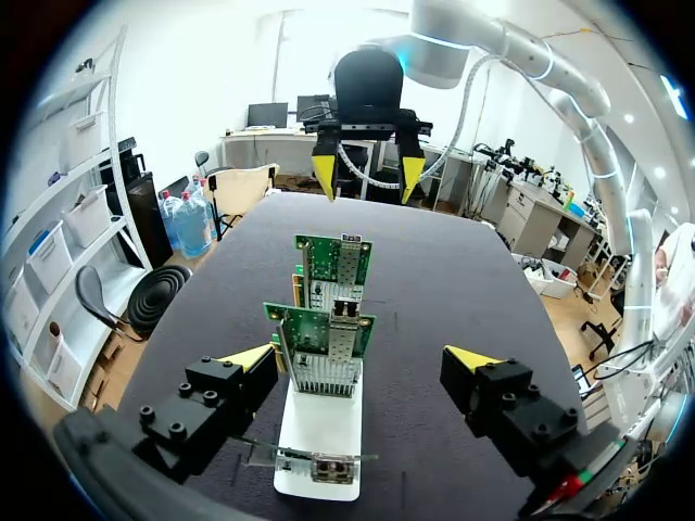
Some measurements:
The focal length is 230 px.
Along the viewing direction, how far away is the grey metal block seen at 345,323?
approx. 4.9in
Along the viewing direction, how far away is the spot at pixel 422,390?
approx. 9.1in
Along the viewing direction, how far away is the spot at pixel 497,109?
approx. 77.3in
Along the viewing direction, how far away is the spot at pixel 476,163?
approx. 81.4in
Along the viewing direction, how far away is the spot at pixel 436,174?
approx. 93.2in
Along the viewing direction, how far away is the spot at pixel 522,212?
approx. 58.7in
